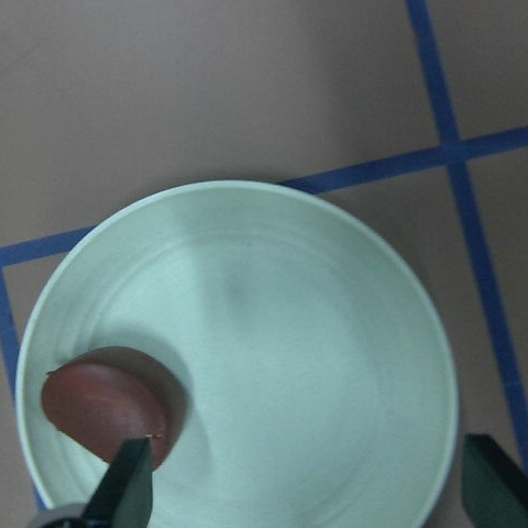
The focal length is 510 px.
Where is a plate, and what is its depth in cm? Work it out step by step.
Location: (298, 332)
Endpoints: (21, 354), (450, 354)
Apparent size = 450 - 21 = 429 px
Actual size: about 19.4 cm
Depth = focal length * actual size / apparent size = 510 * 19.4 / 429 = 23.1 cm
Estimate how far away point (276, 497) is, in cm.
25.1
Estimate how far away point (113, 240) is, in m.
0.238
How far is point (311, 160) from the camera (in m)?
0.253
